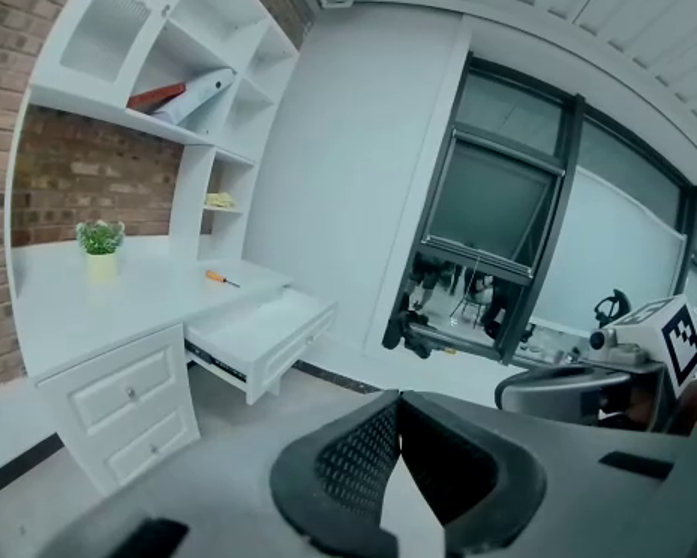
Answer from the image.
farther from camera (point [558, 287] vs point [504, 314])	point [504, 314]
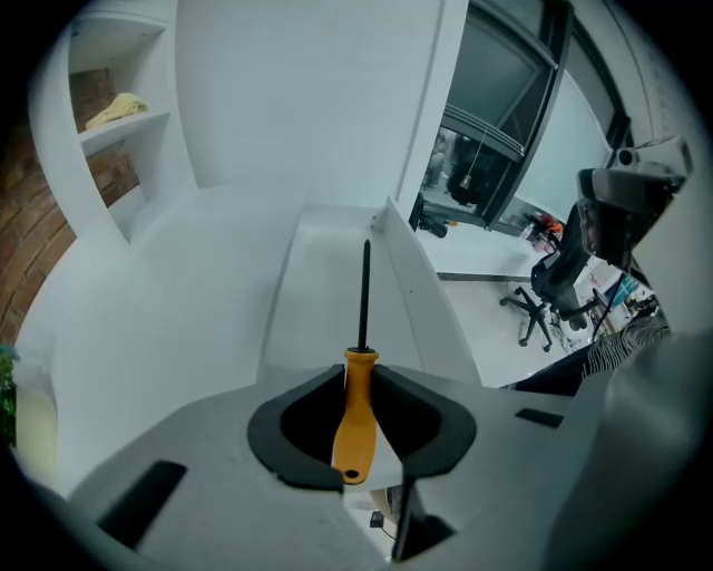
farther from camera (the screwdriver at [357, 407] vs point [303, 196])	point [303, 196]
